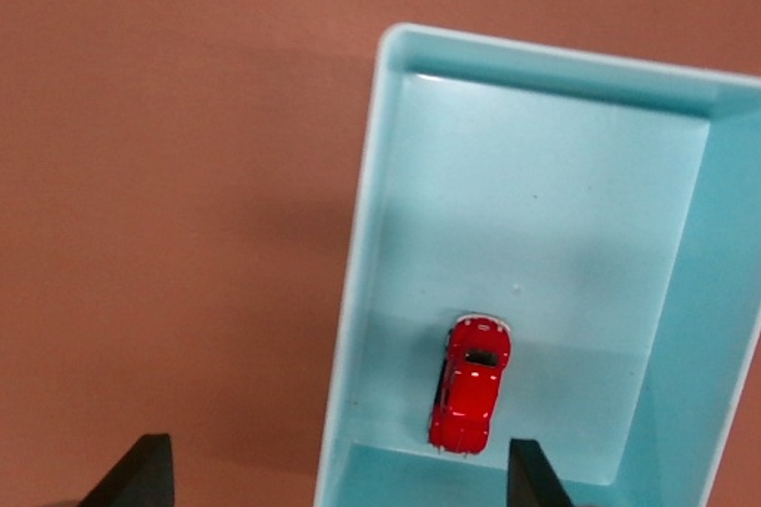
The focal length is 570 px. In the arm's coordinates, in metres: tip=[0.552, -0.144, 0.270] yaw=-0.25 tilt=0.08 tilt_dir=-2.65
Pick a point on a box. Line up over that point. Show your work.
Box: pixel (735, 271)
Spot straight below the gripper: (388, 261)
Offset right in the picture ≈ 0.219 m
Offset up in the picture ≈ 0.008 m
Picture right, in the arm's axes = (cos(yaw), sin(yaw)) = (cos(-0.25), sin(-0.25)) = (0.969, -0.247)
Picture up, in the arm's axes = (-sin(yaw), cos(yaw)) = (0.247, 0.969)
Move = offset right · picture right + offset up · picture up = 0.219 · (0.969, -0.247) + 0.008 · (0.247, 0.969) = (0.214, -0.046) m
Goal = tip + move = (0.552, -0.144) + (0.214, -0.046) = (0.766, -0.190) m
Distance to move = √(0.214² + (-0.046)²) = 0.219 m
Lined up before the move (within 0.02 m)? 0.219 ≥ 0.02, so no
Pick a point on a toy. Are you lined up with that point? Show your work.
Toy: pixel (470, 385)
Spot straight below the gripper: (388, 261)
Offset right in the picture ≈ 0.060 m
Offset up in the picture ≈ -0.083 m
Picture right, in the arm's axes = (cos(yaw), sin(yaw)) = (cos(-0.25), sin(-0.25)) = (0.969, -0.247)
Picture up, in the arm's axes = (-sin(yaw), cos(yaw)) = (0.247, 0.969)
Move = offset right · picture right + offset up · picture up = 0.060 · (0.969, -0.247) + (-0.083) · (0.247, 0.969) = (0.038, -0.095) m
Goal = tip + move = (0.552, -0.144) + (0.038, -0.095) = (0.590, -0.239) m
Distance to move = √(0.038² + (-0.095)²) = 0.102 m
Lined up (within 0.02 m)? 0.102 ≥ 0.02, so no
